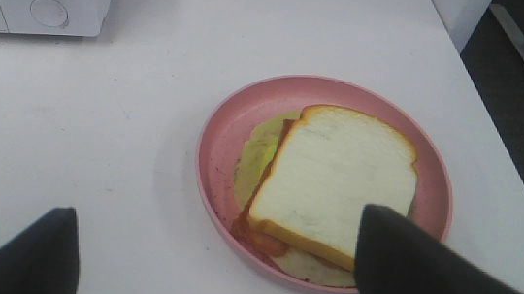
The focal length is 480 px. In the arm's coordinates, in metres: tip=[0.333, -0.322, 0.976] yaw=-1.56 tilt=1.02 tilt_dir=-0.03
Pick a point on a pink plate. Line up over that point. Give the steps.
Pink plate: pixel (218, 134)
Where the gripper would land: below the picture
Error right in the picture ≈ 0.022 m
Error up in the picture ≈ 0.200 m
Picture right, in the arm's axes = (cos(yaw), sin(yaw)) = (cos(-1.56), sin(-1.56)) = (0.011, -1.000)
Picture up, in the arm's axes = (-sin(yaw), cos(yaw)) = (1.000, 0.011)
Move = error right × picture right + error up × picture up = 0.022 × (0.011, -1.000) + 0.200 × (1.000, 0.011) = (0.200, -0.020) m
Goal = tip + move = (0.333, -0.322) + (0.200, -0.020) = (0.533, -0.342) m
Length of the move = √(0.200² + (-0.020)²) = 0.201 m
Lined up before the move (within 0.02 m)? 0.201 ≥ 0.02, so no
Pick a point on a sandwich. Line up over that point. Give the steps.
Sandwich: pixel (333, 177)
Where the gripper would land: below the picture
Error right in the picture ≈ 0.105 m
Error up in the picture ≈ 0.138 m
Picture right, in the arm's axes = (cos(yaw), sin(yaw)) = (cos(-1.56), sin(-1.56)) = (0.011, -1.000)
Picture up, in the arm's axes = (-sin(yaw), cos(yaw)) = (1.000, 0.011)
Move = error right × picture right + error up × picture up = 0.105 × (0.011, -1.000) + 0.138 × (1.000, 0.011) = (0.139, -0.103) m
Goal = tip + move = (0.333, -0.322) + (0.139, -0.103) = (0.472, -0.425) m
Length of the move = √(0.139² + (-0.103)²) = 0.173 m
Lined up before the move (within 0.02 m)? 0.173 ≥ 0.02, so no
